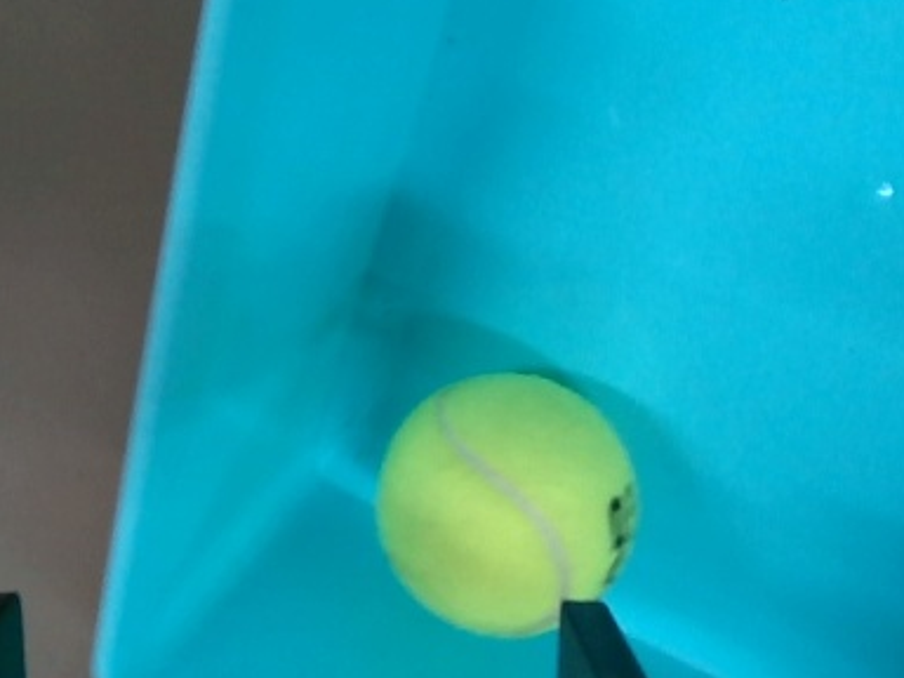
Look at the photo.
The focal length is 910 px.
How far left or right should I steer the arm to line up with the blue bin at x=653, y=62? right 8.0 cm
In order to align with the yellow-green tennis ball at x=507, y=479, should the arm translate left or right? right
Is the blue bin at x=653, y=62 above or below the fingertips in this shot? above
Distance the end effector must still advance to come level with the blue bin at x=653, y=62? 6.0 cm
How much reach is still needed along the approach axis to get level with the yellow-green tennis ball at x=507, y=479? 3.9 cm
